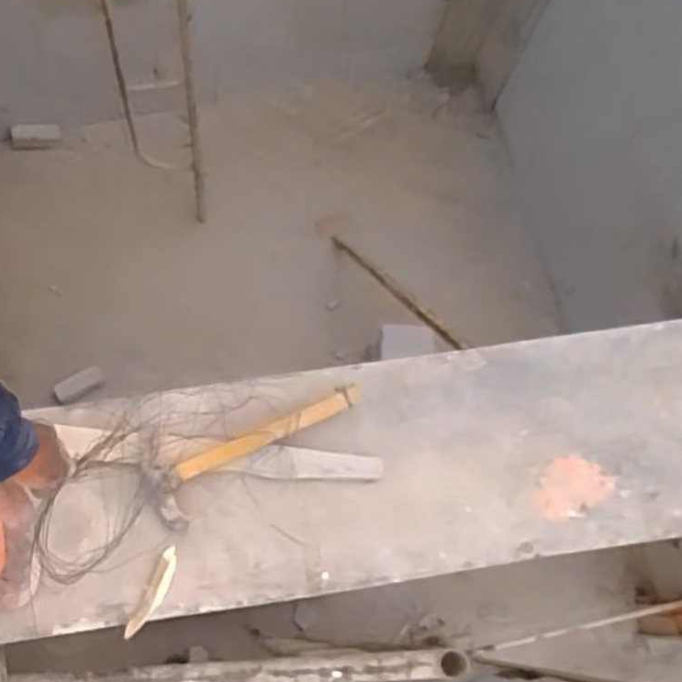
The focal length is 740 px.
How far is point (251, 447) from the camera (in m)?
0.923
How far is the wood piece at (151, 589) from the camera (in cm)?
93.3
